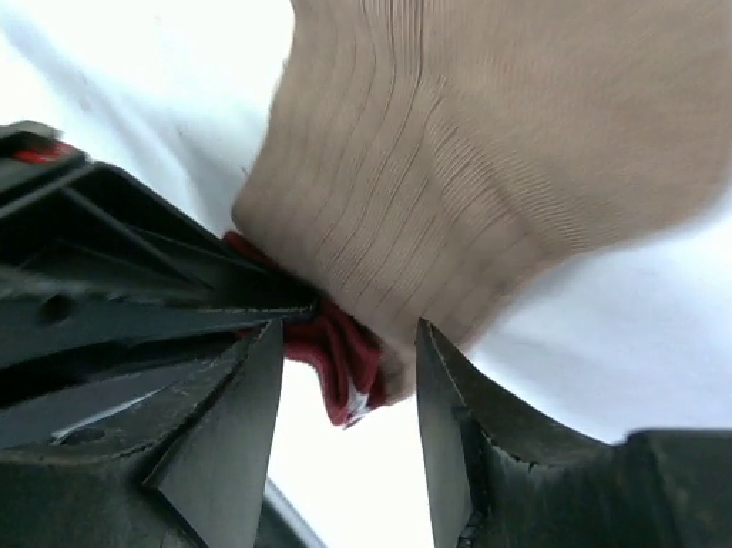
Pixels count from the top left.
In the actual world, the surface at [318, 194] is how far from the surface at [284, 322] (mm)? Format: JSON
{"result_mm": 41}
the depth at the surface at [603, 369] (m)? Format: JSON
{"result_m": 0.132}
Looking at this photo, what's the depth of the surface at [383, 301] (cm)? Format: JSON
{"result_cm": 16.0}
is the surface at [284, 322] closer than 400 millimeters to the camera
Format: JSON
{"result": true}
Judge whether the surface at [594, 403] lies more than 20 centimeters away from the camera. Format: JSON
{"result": false}
